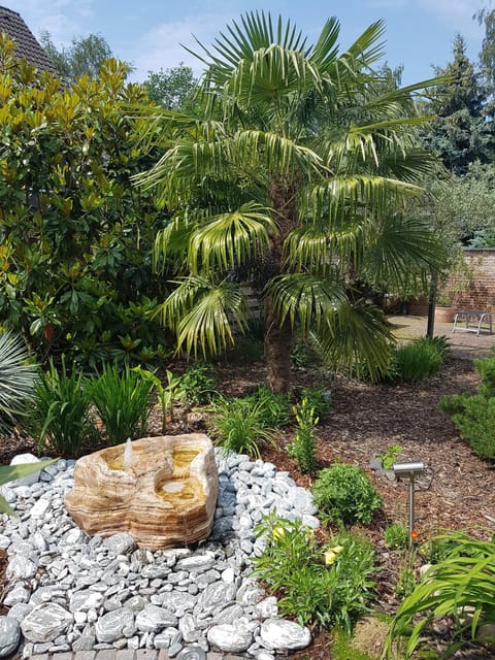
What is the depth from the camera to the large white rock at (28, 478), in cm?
332.9
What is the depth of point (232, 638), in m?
2.145
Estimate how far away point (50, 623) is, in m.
2.229
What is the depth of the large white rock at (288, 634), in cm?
215.0
